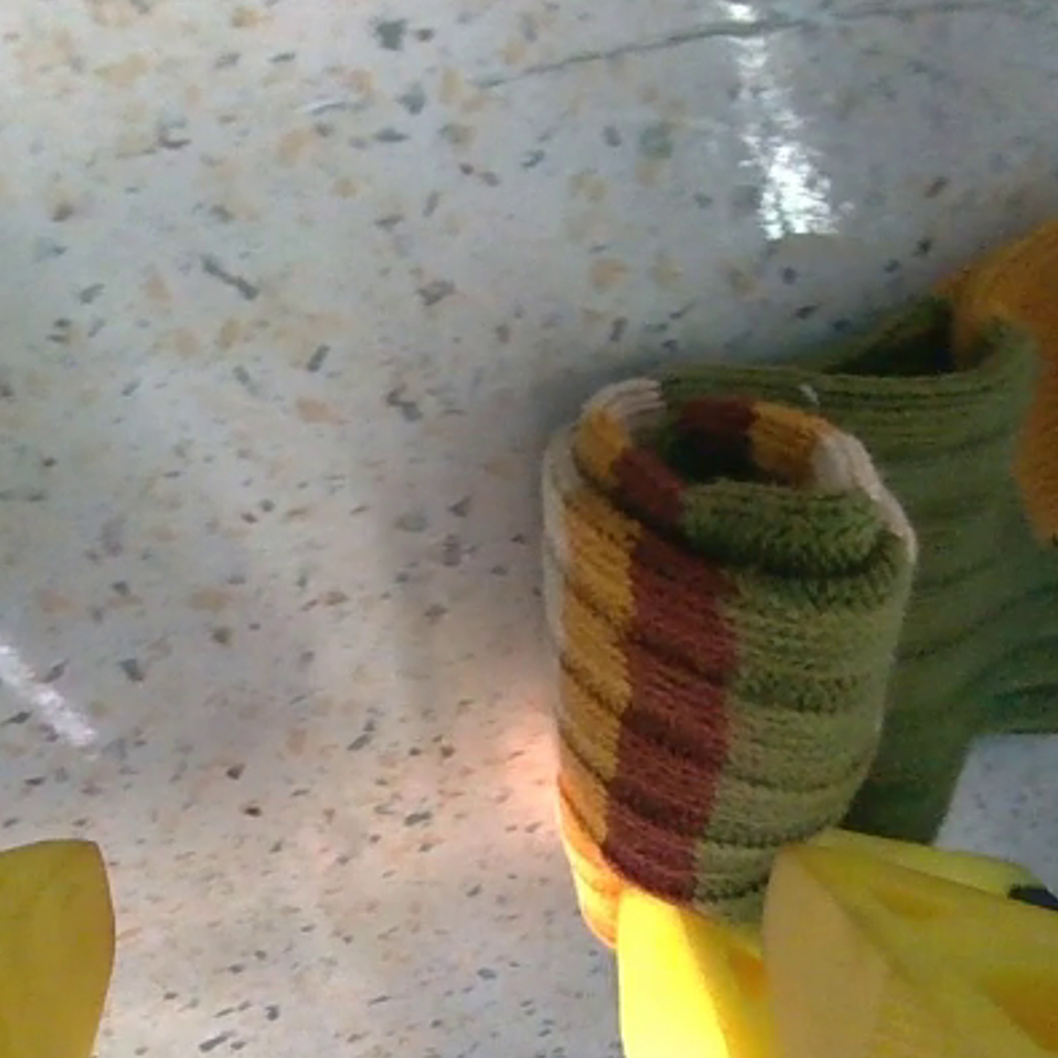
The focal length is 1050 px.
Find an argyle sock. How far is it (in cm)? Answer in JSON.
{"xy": [727, 534], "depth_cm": 10.0}
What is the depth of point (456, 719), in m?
0.144
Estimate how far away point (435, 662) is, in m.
0.137
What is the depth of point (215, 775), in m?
0.135
